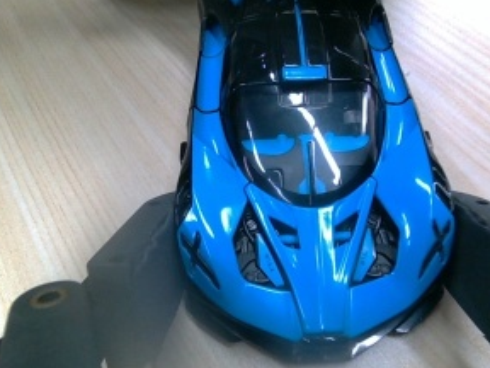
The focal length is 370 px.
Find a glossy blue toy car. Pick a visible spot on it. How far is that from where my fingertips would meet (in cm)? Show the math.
Where the fingertips would meet: at (309, 215), depth ≈ 11.2 cm
Glossy blue toy car: at (313, 217), depth ≈ 7.7 cm
Forward = object depth − fingertip depth = 7.7 − 11.2 = -3.5 cm
Right of the fingertips ≈ -0.2 cm
Down from the fingertips ≈ -0.2 cm
Total distance = √(forward² + right² + down²) = √((-3.5)² + (-0.2)² + (-0.2)²) = 3.5 cm
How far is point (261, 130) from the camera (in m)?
0.084
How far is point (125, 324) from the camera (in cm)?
6.4
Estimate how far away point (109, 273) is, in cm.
6.1
